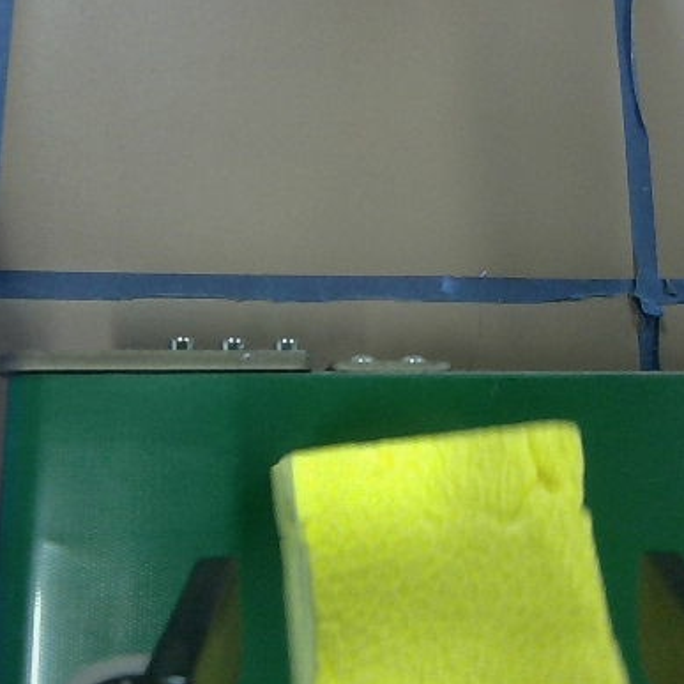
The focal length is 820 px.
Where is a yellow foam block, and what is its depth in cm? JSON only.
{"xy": [442, 577], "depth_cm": 18.5}
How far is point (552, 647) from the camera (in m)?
0.183
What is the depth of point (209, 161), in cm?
29.7
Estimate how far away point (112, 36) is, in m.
0.303
